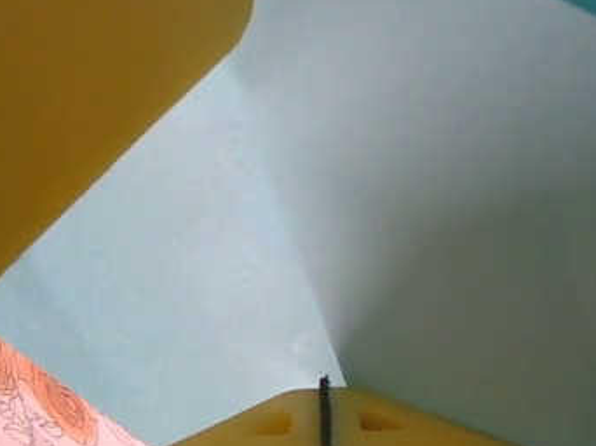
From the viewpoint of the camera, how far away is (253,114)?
89 mm

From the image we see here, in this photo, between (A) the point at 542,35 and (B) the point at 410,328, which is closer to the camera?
(A) the point at 542,35

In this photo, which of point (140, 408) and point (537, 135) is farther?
point (140, 408)

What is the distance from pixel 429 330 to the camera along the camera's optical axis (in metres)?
0.08

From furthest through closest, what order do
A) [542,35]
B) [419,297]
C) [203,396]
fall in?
[203,396], [419,297], [542,35]

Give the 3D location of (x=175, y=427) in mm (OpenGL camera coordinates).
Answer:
(-24, -40, -139)

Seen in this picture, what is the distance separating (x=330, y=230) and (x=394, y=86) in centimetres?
2.3

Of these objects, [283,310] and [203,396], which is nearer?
[283,310]

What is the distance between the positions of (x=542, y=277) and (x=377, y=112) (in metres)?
0.03

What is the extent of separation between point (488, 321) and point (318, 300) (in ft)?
0.09

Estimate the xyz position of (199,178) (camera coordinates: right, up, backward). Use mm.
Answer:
(-15, 7, -101)

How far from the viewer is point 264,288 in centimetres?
10.2

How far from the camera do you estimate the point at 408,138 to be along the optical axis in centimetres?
7.5

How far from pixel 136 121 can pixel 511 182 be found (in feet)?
0.12

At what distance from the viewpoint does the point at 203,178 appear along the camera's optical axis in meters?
0.10

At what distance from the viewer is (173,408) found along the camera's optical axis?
0.446ft

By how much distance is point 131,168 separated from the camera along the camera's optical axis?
0.11 meters

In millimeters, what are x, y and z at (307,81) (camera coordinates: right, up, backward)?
(1, 17, -81)

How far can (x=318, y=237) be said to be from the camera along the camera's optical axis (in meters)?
0.09

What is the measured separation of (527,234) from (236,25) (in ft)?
0.12

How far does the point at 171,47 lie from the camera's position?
0.185ft

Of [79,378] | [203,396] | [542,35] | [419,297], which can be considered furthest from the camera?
[79,378]

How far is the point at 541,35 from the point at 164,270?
77 mm
